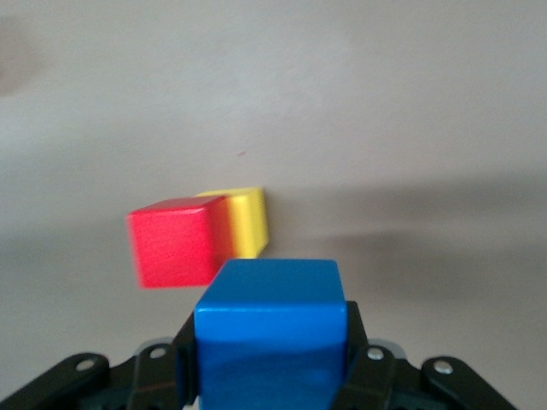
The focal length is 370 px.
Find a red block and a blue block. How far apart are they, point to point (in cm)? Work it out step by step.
Red block: at (176, 243), depth ~ 21.7 cm
Blue block: at (268, 338), depth ~ 12.4 cm
Difference in the image plane ~ 6.5 cm
Depth difference = 21.7 - 12.4 = 9.3 cm
Distance = sqrt(difference in the image plane**2 + depth difference**2) = sqrt(6.5**2 + 9.3**2) = 11.3 cm
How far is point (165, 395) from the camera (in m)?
0.09
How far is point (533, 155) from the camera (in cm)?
28.4
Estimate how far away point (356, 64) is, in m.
0.29
